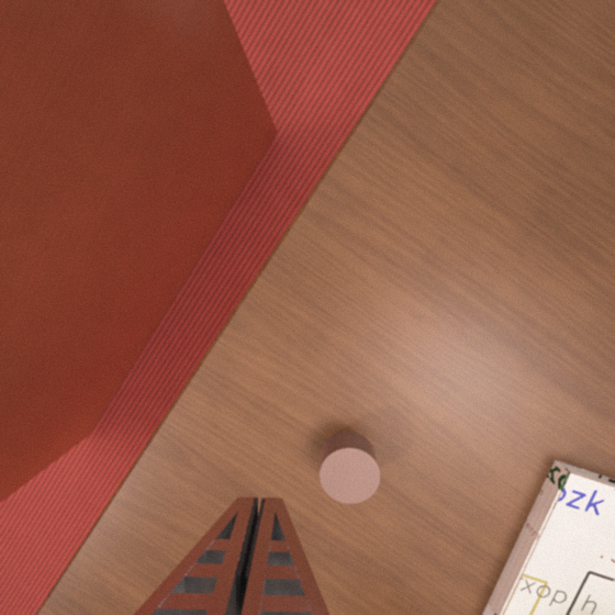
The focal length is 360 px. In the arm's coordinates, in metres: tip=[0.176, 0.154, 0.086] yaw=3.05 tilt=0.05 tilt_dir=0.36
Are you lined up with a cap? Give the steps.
Cap: at (348, 468)
Spot straight below the gripper: (296, 374)
Error right in the picture ≈ 0.028 m
Error up in the picture ≈ -0.044 m
Picture right, in the arm's axes = (cos(yaw), sin(yaw)) = (cos(3.05), sin(3.05)) = (-0.996, 0.091)
Picture up, in the arm's axes = (-sin(yaw), cos(yaw)) = (-0.091, -0.996)
Move = error right × picture right + error up × picture up = 0.028 × (-0.996, 0.091) + (-0.044) × (-0.091, -0.996) = (-0.024, 0.046) m
Target = tip + move = (0.176, 0.154) + (-0.024, 0.046) = (0.152, 0.200) m
Length of the move = √((-0.024)² + 0.046²) = 0.052 m
Lined up (within 0.02 m)? 0.052 ≥ 0.02, so no
